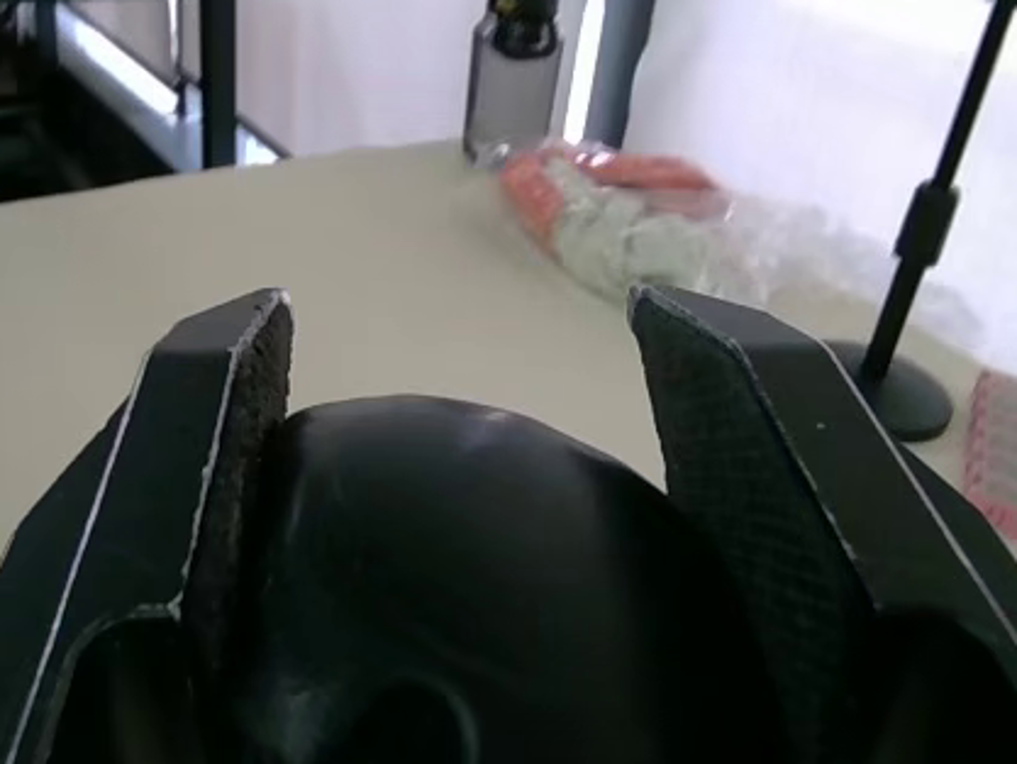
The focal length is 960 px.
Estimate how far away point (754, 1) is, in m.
0.974
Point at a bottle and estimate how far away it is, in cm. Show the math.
Location: (518, 47)
Edge pixels: (474, 50), (559, 60)
Size in pixels = sqrt((559 - 474)^2 + (60 - 50)^2) = 86 px
Actual size: about 8.2 cm
Distance = focal length * actual size / size in pixels = 960 * 8.2 / 86 = 91.5 cm
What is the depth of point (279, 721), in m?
0.062
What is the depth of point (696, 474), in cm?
8.4
